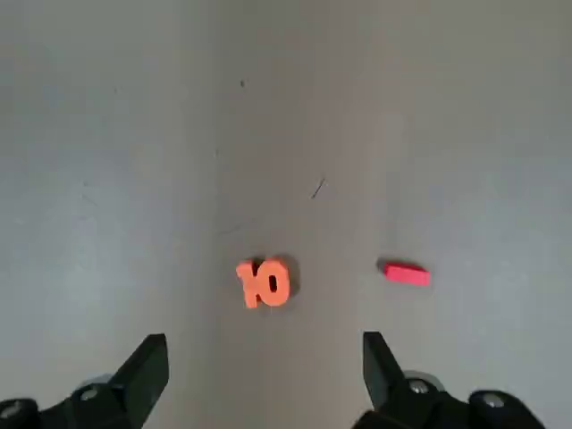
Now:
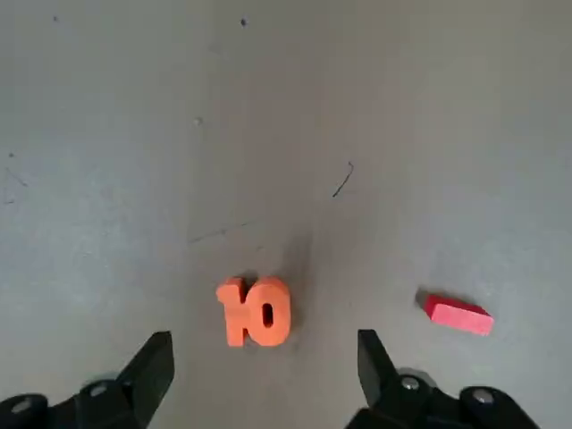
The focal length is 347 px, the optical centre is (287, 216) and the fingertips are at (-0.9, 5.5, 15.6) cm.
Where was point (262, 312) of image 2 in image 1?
[269, 281]
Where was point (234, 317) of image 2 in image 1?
[249, 287]
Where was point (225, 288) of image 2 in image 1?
[242, 267]
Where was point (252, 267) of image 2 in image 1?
[260, 251]
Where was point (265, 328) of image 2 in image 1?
[272, 293]
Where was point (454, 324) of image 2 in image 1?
[402, 280]
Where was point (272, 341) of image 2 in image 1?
[277, 302]
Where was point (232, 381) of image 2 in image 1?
[250, 334]
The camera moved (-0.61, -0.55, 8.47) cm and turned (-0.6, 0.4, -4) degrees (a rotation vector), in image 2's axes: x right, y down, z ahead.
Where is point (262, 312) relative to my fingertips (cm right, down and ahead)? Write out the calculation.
Same point in image 1: (269, 281)
Lens distortion: small
Without the rotation = (269, 281) rotated by (0.6, -0.4, 4) degrees = (262, 276)
Parallax in y = 276 - 312 = -36 px
Pixels from centre = 276 - 216 = 60 px
Depth = (focal length * move down - pixels from centre * move ahead) / parallax = (347 * (-0.55) - 60 * 8.47) / (-36) = (-190.85 - 508.2) / (-36) = -699.05 / (-36) = 19.4 cm
Right of the camera = (x - centre x) * depth / focal length = (262 - 287) * 19.4 / 347 = -1.4 cm
Down from the camera = (y - centre y) * depth / focal length = (312 - 216) * 19.4 / 347 = 5.4 cm
Offset = (right, down, depth) - fingertips = (-1.4, 5.4, 19.4) - (-0.9, 5.5, 15.6) = (-0.5, -0.1, 3.8) cm
Between the fingers? no
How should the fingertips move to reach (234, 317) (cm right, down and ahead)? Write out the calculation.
Same point in image 1: (249, 287)
Lens distortion: small
Without the rotation = (249, 287) rotated by (0.6, -0.4, 4) degrees = (242, 280)
Parallax in y = 280 - 317 = -37 px
Pixels from centre = 280 - 216 = 64 px
Depth = (focal length * move down - pixels from centre * move ahead) / parallax = (347 * (-0.55) - 64 * 8.47) / (-37) = (-190.85 - 542.08) / (-37) = -732.93 / (-37) = 19.8 cm
Right of the camera = (x - centre x) * depth / focal length = (234 - 287) * 19.8 / 347 = -3.0 cm
Down from the camera = (y - centre y) * depth / focal length = (317 - 216) * 19.8 / 347 = 5.8 cm
Offset = (right, down, depth) - fingertips = (-3.0, 5.8, 19.8) - (-0.9, 5.5, 15.6) = (-2.1, 0.3, 4.2) cm
Between the fingers? no
